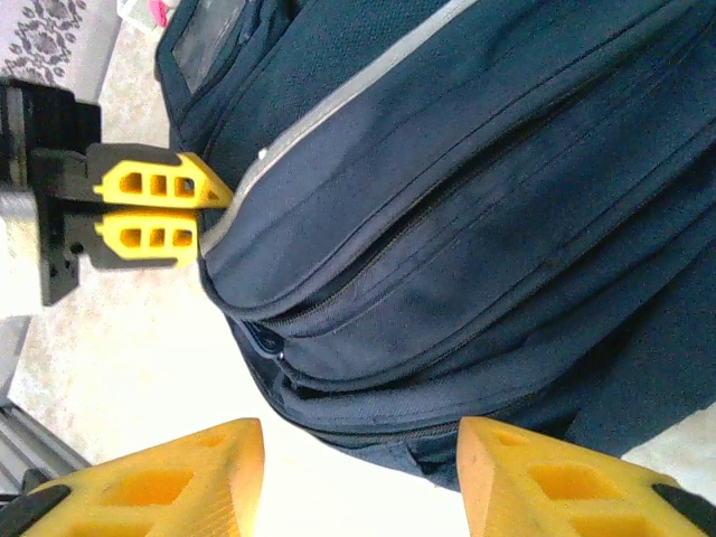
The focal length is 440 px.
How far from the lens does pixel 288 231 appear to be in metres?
0.170

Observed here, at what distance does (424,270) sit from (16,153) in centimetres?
17.7

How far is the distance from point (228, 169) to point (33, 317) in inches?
21.94

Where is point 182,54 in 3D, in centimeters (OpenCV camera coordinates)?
(-13.7, -17.2, 34.2)

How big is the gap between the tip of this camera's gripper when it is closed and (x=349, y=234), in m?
0.076

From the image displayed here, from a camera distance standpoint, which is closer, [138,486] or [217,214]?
[138,486]

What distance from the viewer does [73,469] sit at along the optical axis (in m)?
0.453

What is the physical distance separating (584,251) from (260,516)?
0.262m

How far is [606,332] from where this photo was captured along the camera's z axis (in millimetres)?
147

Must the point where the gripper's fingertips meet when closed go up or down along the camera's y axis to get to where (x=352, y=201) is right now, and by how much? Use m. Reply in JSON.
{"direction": "up", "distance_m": 0.060}

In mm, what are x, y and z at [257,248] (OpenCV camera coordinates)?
(-40, -10, 177)

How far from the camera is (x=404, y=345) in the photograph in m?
0.166

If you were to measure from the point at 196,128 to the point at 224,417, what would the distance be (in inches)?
8.26

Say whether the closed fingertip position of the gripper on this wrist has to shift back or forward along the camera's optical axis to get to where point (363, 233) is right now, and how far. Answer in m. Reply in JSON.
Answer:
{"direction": "forward", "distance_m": 0.061}

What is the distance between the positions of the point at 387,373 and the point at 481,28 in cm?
12.7

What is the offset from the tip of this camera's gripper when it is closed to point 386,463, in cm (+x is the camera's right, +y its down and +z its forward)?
(1.2, 4.7, 9.6)

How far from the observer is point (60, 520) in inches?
2.21

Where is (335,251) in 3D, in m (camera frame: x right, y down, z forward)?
(-0.008, -0.008, 0.154)

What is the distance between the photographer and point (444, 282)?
0.159m

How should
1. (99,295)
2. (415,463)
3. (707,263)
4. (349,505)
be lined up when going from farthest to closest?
(99,295), (349,505), (415,463), (707,263)

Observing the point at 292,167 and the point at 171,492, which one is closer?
the point at 171,492

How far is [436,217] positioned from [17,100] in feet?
0.587

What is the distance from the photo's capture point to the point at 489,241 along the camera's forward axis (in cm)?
15.3

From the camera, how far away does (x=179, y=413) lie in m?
0.367

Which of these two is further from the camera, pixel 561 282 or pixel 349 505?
pixel 349 505

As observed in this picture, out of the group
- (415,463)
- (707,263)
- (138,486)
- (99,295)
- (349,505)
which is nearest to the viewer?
(138,486)

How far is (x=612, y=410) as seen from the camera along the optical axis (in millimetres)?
145
